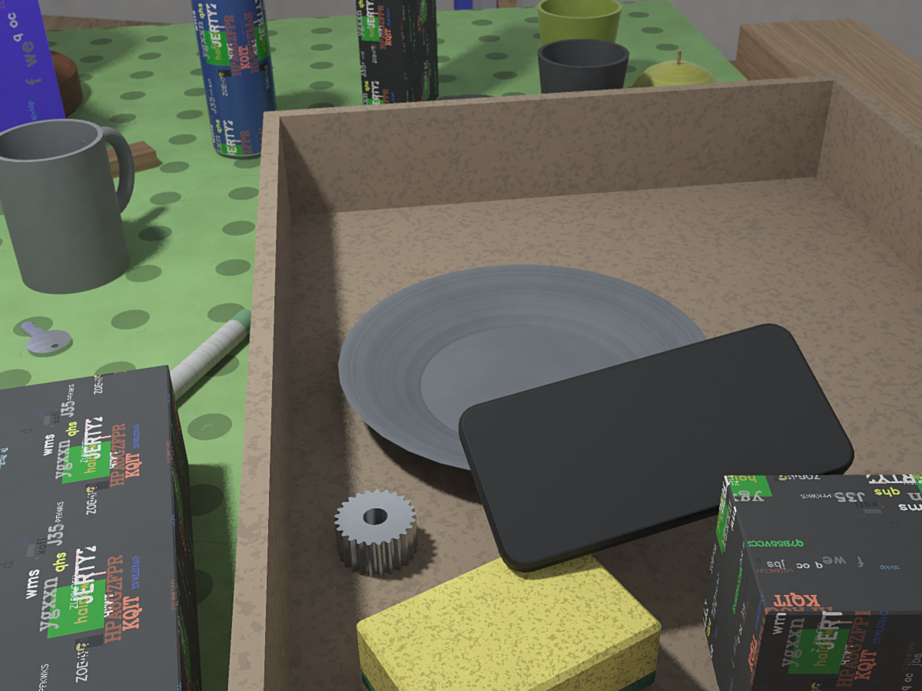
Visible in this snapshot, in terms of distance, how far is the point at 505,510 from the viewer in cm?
40.6

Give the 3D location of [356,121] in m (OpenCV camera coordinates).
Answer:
(-0.069, -0.148, 0.703)

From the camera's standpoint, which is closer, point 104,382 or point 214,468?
point 104,382

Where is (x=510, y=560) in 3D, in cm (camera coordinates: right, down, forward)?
(1.9, 8.0, 39.7)

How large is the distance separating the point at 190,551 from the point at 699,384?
8.75 inches

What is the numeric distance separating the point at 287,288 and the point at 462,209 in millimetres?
170

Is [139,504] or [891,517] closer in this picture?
[891,517]

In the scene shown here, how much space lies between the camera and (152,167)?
2.667 feet

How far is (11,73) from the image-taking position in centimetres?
74.0

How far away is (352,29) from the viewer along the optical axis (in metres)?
1.106

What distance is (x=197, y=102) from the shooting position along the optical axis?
3.059 ft

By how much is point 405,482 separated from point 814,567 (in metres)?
0.208

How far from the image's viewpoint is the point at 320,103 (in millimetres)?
925

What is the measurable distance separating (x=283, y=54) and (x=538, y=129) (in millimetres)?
415

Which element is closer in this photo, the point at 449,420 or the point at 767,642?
the point at 767,642

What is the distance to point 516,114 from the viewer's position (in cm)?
71.5

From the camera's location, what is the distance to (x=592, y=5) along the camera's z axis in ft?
2.956
